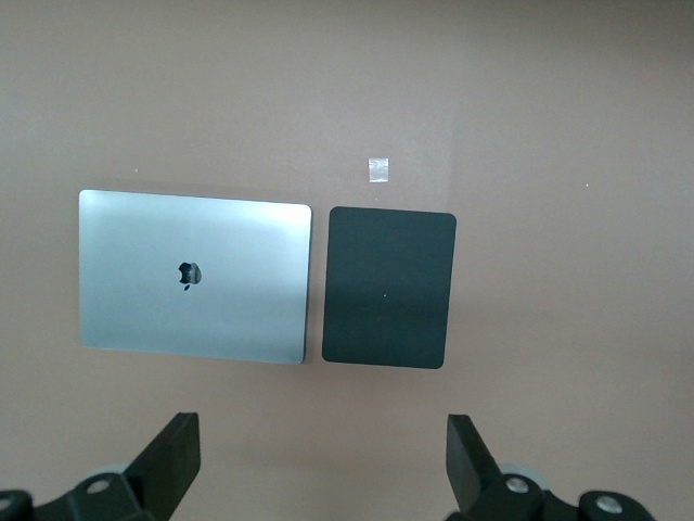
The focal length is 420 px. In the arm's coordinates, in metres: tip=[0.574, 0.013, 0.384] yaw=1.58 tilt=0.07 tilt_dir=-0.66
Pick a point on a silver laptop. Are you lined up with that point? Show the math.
Silver laptop: at (187, 276)
Spot straight below the gripper: (355, 270)
Gap right in the image: about -0.220 m
Gap up in the image: about -0.002 m
Image right, in the arm's axes = (cos(yaw), sin(yaw)) = (cos(1.58), sin(1.58)) = (-0.009, 1.000)
Image up, in the arm's axes = (-sin(yaw), cos(yaw)) = (-1.000, -0.009)
Move = gap right * image right + gap up * image up = -0.220 * (-0.009, 1.000) + (-0.002) * (-1.000, -0.009) = (0.004, -0.220) m
Target = tip + move = (0.574, 0.013) + (0.004, -0.220) = (0.578, -0.207) m
Distance to move = sqrt(0.004^2 + (-0.220)^2) = 0.220 m
Lined up (within 0.02 m)? 0.220 >= 0.02, so no
